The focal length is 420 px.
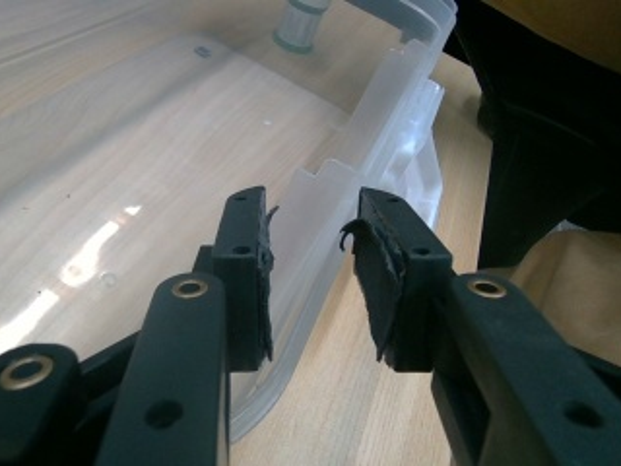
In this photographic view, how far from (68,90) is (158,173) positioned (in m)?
0.085

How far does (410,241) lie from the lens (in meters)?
0.087

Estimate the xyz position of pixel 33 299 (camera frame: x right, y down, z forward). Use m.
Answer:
(-0.114, 0.028, 0.165)

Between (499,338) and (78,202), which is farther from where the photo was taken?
(78,202)

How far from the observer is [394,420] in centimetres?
19.2

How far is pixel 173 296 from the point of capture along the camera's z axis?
0.239 feet

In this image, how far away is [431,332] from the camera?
85 mm

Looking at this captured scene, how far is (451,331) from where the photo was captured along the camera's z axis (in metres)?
0.076

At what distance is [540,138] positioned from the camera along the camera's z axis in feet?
1.257

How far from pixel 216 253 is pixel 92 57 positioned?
0.862ft

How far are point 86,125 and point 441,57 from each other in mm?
404

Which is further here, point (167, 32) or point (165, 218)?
point (167, 32)

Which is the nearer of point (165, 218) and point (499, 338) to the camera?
point (499, 338)

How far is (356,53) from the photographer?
1.395 feet

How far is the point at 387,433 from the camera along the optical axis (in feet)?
0.613

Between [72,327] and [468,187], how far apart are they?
0.291 metres

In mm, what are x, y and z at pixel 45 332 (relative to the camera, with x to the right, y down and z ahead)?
(-105, 40, 159)
